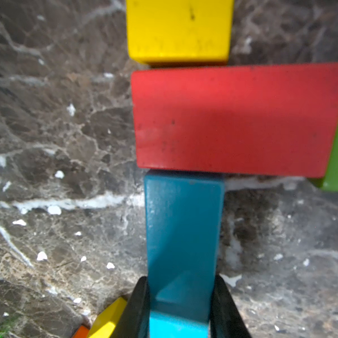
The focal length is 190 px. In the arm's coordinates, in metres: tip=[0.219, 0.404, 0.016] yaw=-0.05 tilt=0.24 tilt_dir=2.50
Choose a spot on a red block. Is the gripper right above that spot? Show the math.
Red block: pixel (235, 120)
Spot straight below the gripper: (179, 279)
Error right in the image ≈ 0.018 m
Error up in the image ≈ 0.075 m
Image right, in the arm's axes = (cos(yaw), sin(yaw)) = (cos(-0.05), sin(-0.05)) = (0.999, -0.050)
Image up, in the arm's axes = (-sin(yaw), cos(yaw)) = (0.050, 0.999)
Move = error right × image right + error up × image up = 0.018 × (0.999, -0.050) + 0.075 × (0.050, 0.999) = (0.022, 0.074) m
Target = tip + move = (0.219, 0.404) + (0.022, 0.074) = (0.241, 0.478) m
Length of the move = √(0.022² + 0.074²) = 0.077 m
Lined up (within 0.02 m)? 0.077 ≥ 0.02, so no
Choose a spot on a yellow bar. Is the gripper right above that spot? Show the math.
Yellow bar: pixel (179, 29)
Spot straight below the gripper: (179, 279)
Error right in the image ≈ 0.002 m
Error up in the image ≈ 0.096 m
Image right, in the arm's axes = (cos(yaw), sin(yaw)) = (cos(-0.05), sin(-0.05)) = (0.999, -0.050)
Image up, in the arm's axes = (-sin(yaw), cos(yaw)) = (0.050, 0.999)
Move = error right × image right + error up × image up = 0.002 × (0.999, -0.050) + 0.096 × (0.050, 0.999) = (0.007, 0.096) m
Target = tip + move = (0.219, 0.404) + (0.007, 0.096) = (0.226, 0.500) m
Length of the move = √(0.007² + 0.096²) = 0.096 m
Lined up (within 0.02 m)? 0.096 ≥ 0.02, so no
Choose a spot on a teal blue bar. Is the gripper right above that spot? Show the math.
Teal blue bar: pixel (183, 228)
Spot straight below the gripper: (179, 279)
Error right in the image ≈ 0.004 m
Error up in the image ≈ 0.039 m
Image right, in the arm's axes = (cos(yaw), sin(yaw)) = (cos(-0.05), sin(-0.05)) = (0.999, -0.050)
Image up, in the arm's axes = (-sin(yaw), cos(yaw)) = (0.050, 0.999)
Move = error right × image right + error up × image up = 0.004 × (0.999, -0.050) + 0.039 × (0.050, 0.999) = (0.006, 0.039) m
Target = tip + move = (0.219, 0.404) + (0.006, 0.039) = (0.225, 0.443) m
Length of the move = √(0.006² + 0.039²) = 0.039 m
Lined up (within 0.02 m)? 0.039 ≥ 0.02, so no
